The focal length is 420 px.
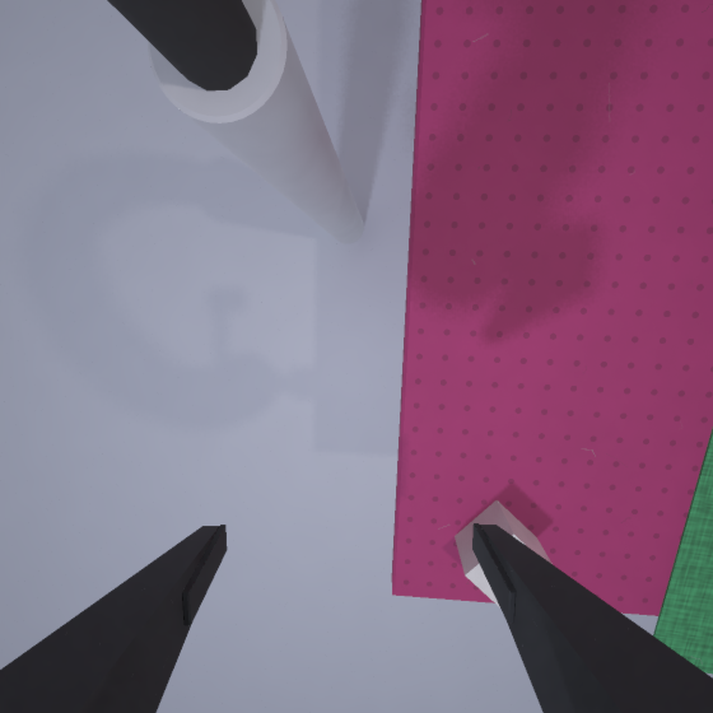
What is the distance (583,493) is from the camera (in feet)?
1.040

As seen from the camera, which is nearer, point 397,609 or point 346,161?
point 346,161

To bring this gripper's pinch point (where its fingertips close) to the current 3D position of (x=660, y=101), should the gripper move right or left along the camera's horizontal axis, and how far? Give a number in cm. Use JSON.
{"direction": "right", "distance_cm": 19.7}

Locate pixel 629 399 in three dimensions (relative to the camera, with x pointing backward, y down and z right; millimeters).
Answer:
(-302, 31, 197)

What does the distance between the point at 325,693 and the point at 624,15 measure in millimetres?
1811

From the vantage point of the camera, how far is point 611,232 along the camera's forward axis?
28.3cm

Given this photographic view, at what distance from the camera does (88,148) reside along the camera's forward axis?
116.0cm

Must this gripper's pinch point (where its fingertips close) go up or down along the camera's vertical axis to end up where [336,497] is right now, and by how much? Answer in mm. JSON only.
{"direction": "down", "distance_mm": 362}

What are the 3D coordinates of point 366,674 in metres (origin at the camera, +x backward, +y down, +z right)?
(-1.401, 1.063, 0.032)

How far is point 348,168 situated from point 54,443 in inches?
48.76

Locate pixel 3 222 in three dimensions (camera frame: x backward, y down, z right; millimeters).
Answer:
(-1214, -390, -1025)

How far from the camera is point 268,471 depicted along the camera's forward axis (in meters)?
1.295

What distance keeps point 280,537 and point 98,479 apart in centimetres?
61.3

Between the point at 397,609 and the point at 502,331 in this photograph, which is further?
the point at 397,609

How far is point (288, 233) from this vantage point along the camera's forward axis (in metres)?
1.163

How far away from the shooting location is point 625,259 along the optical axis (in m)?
0.286

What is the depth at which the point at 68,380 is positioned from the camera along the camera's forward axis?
4.224 feet

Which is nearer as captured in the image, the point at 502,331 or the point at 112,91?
the point at 502,331

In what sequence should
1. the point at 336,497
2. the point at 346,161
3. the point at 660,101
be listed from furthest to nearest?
the point at 336,497, the point at 346,161, the point at 660,101

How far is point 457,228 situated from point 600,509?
23.7 cm

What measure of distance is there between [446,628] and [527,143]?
148.8 centimetres

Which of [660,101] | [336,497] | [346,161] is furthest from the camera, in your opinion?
[336,497]

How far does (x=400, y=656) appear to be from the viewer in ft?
4.525

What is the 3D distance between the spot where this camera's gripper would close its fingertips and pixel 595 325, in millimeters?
232

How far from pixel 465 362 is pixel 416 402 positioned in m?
0.047

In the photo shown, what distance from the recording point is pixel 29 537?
4.588ft

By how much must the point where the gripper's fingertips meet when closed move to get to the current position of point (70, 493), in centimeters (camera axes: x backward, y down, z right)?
(-118.8, 37.1, -92.5)
